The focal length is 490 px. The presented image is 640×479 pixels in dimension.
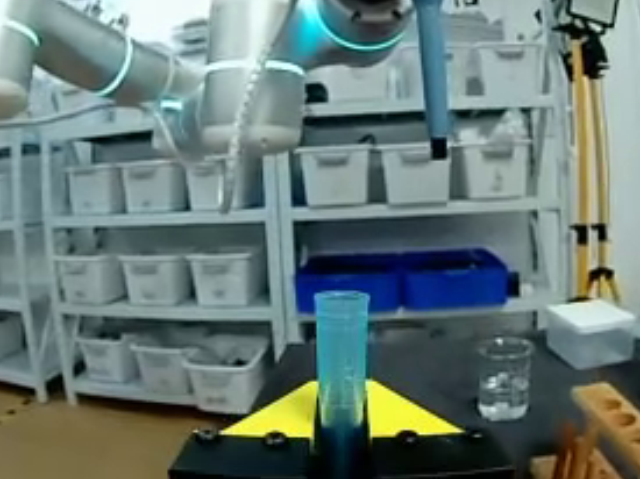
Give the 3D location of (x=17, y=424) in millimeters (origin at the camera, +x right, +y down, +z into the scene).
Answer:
(-1457, 907, 1917)

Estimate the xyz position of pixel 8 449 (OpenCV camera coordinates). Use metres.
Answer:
(-1.356, 0.930, 1.674)

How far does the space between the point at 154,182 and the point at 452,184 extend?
1.290m

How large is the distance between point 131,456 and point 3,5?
179.7 centimetres

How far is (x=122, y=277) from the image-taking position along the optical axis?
7.380 feet

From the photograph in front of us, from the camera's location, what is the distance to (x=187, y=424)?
2.057 m

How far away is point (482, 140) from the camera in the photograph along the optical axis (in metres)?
1.801

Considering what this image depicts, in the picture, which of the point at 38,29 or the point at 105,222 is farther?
the point at 105,222

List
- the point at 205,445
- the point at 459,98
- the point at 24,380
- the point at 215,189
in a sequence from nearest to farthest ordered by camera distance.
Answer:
the point at 205,445
the point at 459,98
the point at 215,189
the point at 24,380

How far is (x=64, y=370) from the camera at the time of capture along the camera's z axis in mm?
2233

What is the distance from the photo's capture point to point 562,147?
1.799 metres

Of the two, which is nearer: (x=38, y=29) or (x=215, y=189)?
(x=38, y=29)

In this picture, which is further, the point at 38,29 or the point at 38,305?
the point at 38,305

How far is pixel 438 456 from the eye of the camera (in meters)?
0.084

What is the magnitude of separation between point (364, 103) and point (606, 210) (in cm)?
118.6

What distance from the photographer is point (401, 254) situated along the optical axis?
7.953ft

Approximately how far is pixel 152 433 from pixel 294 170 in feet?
4.290

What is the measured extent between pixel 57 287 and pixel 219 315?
34.73 inches

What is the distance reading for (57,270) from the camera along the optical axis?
2165mm

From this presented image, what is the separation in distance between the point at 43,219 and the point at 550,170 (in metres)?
2.628

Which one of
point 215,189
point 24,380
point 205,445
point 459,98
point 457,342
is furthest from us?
point 24,380

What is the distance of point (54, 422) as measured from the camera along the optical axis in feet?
6.527

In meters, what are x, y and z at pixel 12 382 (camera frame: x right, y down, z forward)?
(-1.816, 0.868, 2.406)
